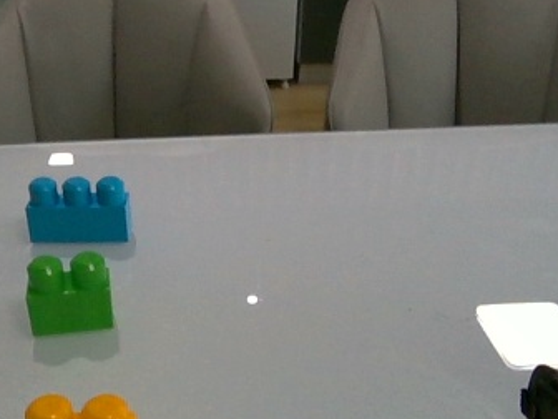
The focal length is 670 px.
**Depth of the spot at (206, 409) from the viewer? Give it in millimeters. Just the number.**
441

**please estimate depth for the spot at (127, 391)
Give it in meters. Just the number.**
0.451

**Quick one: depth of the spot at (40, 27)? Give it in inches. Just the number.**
39.7

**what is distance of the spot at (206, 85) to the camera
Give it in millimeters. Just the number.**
983

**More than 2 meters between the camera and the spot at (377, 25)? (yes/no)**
No

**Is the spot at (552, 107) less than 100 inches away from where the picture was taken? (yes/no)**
Yes

